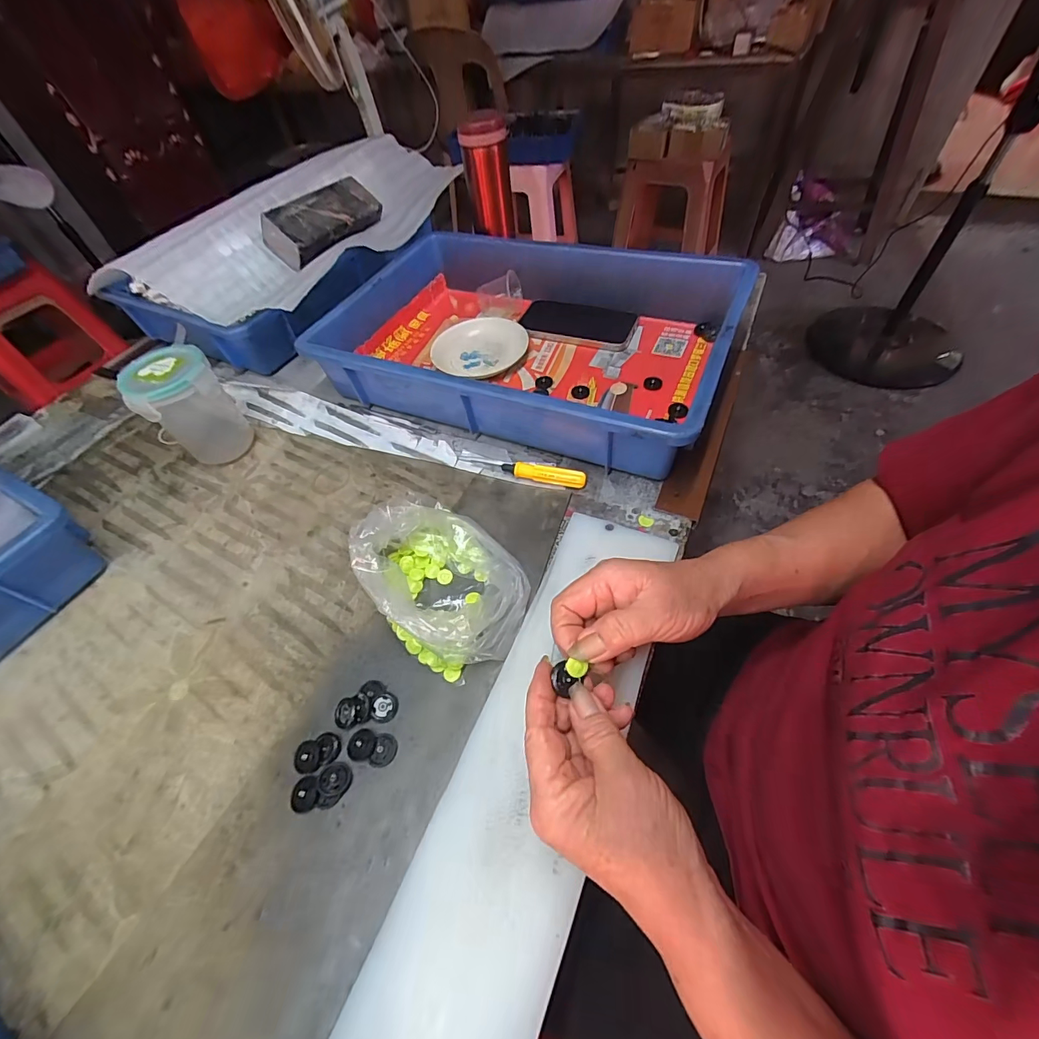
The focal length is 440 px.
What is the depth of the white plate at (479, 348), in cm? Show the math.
Opposite edges: (430, 348), (528, 348)
True size across the line of sight ≈ 12.3 cm
Apparent size = 528 - 430 = 98 px
Distance = focal length * true size / apparent size = 440 * 12.3 / 98 = 55.2 cm
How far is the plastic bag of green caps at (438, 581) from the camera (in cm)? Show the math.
Opposite edges: (387, 504), (501, 660)
True size across the line of sight ≈ 15.4 cm
Apparent size = sqrt((501 - 387)^2 + (660 - 504)^2) = 193 px
Distance = focal length * true size / apparent size = 440 * 15.4 / 193 = 35.1 cm
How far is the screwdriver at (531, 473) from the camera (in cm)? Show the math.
Opposite edges: (462, 459), (587, 482)
True size across the line of sight ≈ 12.6 cm
Apparent size = sqrt((587 - 462)^2 + (482 - 459)^2) = 127 px
Distance = focal length * true size / apparent size = 440 * 12.6 / 127 = 43.7 cm
